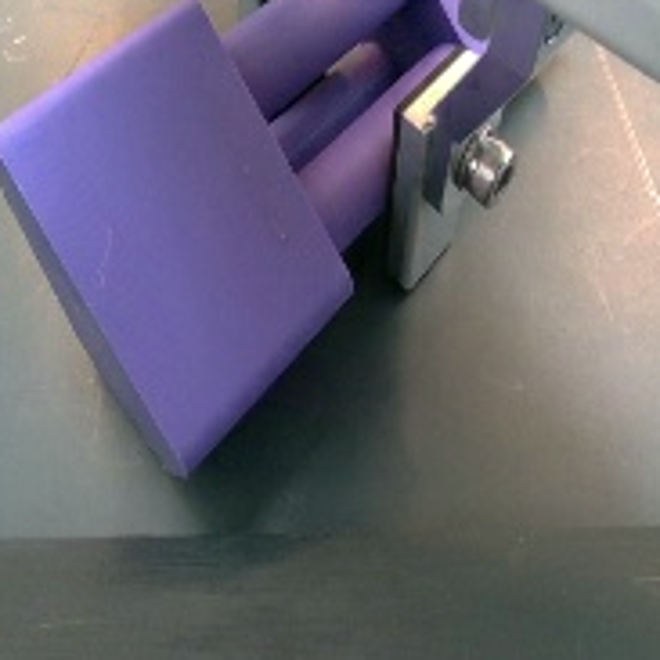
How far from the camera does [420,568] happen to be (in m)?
0.10

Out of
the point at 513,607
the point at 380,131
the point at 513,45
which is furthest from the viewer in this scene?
the point at 380,131

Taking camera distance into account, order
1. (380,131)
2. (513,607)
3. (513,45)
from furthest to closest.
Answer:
(380,131), (513,45), (513,607)

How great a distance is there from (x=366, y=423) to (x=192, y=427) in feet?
0.13

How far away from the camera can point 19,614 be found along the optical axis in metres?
0.09

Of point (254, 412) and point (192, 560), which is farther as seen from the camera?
point (254, 412)

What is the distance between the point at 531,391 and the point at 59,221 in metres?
0.10

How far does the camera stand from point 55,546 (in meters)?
0.11

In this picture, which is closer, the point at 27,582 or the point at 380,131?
the point at 27,582

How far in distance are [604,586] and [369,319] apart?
0.07 m

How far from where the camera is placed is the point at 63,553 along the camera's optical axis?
0.11m

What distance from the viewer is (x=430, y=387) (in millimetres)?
128

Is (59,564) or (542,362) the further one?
(542,362)

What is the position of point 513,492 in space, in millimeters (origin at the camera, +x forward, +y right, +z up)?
(118, 38, -25)

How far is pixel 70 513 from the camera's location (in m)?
0.12

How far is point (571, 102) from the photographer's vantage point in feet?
0.54

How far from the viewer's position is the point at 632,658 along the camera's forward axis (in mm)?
76

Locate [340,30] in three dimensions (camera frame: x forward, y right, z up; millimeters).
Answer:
(133, 3, 54)

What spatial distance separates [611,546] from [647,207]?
0.08 m

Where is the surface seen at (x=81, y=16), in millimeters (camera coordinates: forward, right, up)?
(193, -88, 83)

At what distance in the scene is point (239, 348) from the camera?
10.5 centimetres

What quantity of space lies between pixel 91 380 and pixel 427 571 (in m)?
0.08

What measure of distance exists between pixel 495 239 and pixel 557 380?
0.106 ft
